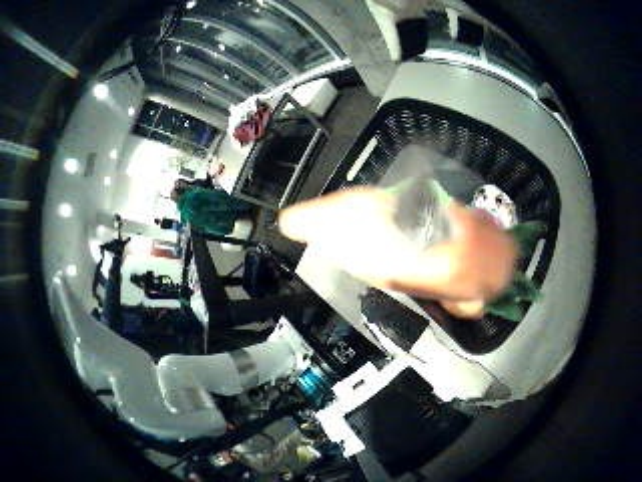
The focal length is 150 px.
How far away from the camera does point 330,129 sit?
1.451 m

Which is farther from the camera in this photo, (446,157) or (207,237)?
(207,237)

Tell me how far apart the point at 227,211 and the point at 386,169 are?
180.9 centimetres

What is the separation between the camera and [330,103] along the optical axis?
1392 millimetres

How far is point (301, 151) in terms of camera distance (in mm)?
1657

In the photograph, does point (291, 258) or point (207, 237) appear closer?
point (207, 237)

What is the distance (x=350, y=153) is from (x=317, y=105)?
169.9cm

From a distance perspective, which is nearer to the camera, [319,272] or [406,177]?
[406,177]

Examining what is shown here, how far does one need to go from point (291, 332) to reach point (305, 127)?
2.201 metres

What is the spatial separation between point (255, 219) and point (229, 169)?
35.55 inches

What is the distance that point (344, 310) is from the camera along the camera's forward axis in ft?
1.163

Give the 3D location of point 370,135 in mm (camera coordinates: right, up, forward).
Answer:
(100, 200, 254)

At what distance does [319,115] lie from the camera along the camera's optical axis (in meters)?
1.426

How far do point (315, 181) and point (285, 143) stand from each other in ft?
3.452

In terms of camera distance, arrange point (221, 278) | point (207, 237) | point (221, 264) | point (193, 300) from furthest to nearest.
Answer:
point (221, 264) > point (221, 278) > point (207, 237) > point (193, 300)

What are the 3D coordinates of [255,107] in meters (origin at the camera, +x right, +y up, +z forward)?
(-0.527, 1.075, 0.938)

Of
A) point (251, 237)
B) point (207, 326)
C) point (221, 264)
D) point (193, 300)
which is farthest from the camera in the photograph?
point (221, 264)

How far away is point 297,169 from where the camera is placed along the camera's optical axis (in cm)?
143.0

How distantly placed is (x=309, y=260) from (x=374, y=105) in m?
1.687

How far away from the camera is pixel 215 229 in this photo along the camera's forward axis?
5.180 ft

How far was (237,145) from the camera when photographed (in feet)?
3.792

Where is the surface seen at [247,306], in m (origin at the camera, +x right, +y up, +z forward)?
(-0.271, -0.263, 0.508)

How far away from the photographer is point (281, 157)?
1900 millimetres
